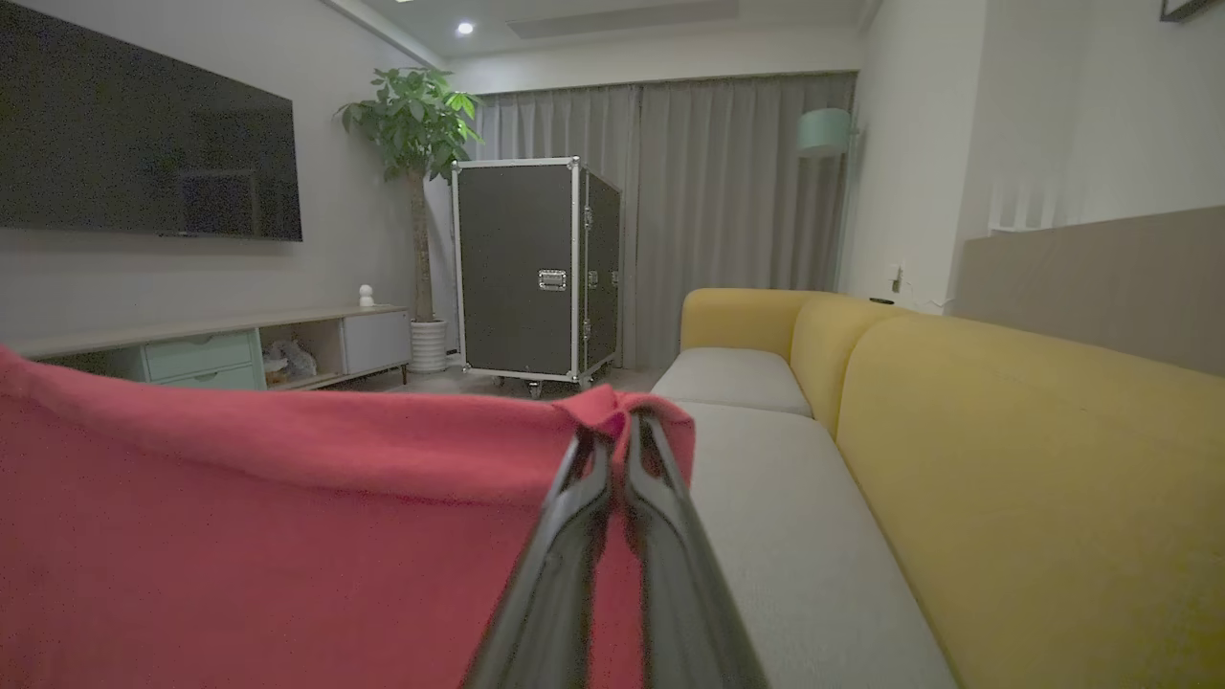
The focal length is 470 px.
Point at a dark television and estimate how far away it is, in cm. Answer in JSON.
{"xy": [146, 144], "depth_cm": 177.5}
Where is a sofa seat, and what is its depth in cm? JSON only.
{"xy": [835, 623], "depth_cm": 56.5}
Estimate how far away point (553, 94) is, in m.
3.51
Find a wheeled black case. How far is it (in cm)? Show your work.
Location: (538, 207)
Opposite edges: (535, 159), (544, 379)
Apparent size = √((544 - 535)² + (379 - 159)²) = 220 px
True size ≈ 117.7 cm
Depth = focal length · true size / apparent size = 470 · 117.7 / 220 = 251.4 cm
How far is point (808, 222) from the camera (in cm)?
324.3
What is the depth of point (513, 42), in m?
3.37
